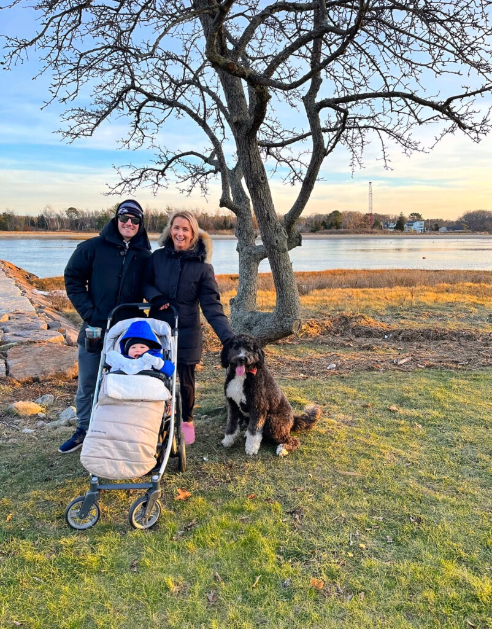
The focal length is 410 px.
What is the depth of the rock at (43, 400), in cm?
517.6
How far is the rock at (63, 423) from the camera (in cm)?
453.5
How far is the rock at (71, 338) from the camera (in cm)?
801.6
